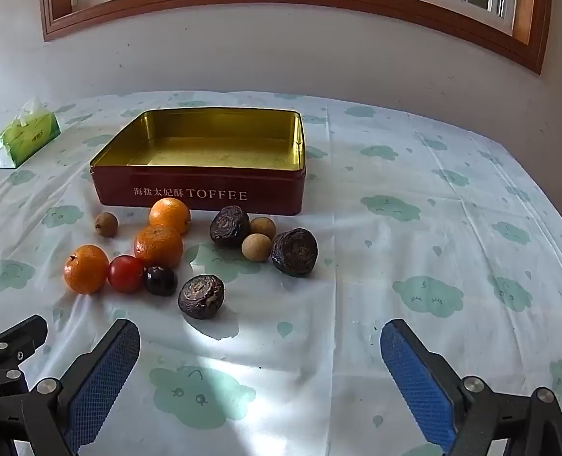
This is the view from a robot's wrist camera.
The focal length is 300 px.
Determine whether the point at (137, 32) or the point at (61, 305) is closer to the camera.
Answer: The point at (61, 305).
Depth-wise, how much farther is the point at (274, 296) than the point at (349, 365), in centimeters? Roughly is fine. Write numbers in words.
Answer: Four centimetres.
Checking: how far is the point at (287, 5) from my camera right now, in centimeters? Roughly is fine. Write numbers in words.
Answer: Fifty-eight centimetres.
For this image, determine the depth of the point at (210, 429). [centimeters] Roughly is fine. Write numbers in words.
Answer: Fifteen centimetres.
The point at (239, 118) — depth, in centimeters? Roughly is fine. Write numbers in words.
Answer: Forty-two centimetres.
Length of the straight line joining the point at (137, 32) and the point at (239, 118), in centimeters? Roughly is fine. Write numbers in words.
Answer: Fifty-eight centimetres.
